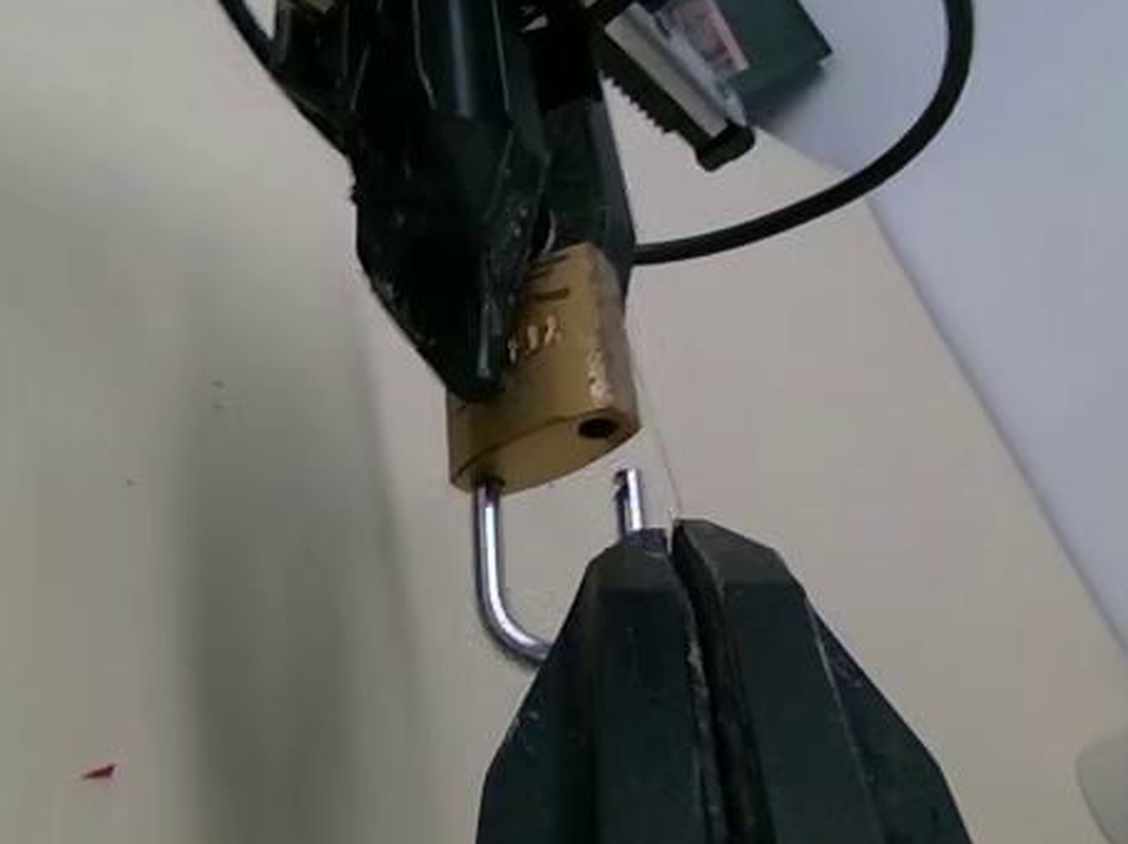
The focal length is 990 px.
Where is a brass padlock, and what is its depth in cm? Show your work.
Location: (566, 407)
Edges: (524, 297), (549, 482)
Apparent size = sqrt((549 - 524)^2 + (482 - 297)^2) = 187 px
Actual size: about 2.3 cm
Depth = focal length * actual size / apparent size = 990 * 2.3 / 187 = 12.2 cm
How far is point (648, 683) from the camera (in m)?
0.07
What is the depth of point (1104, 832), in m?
0.46
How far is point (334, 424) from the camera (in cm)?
32.1
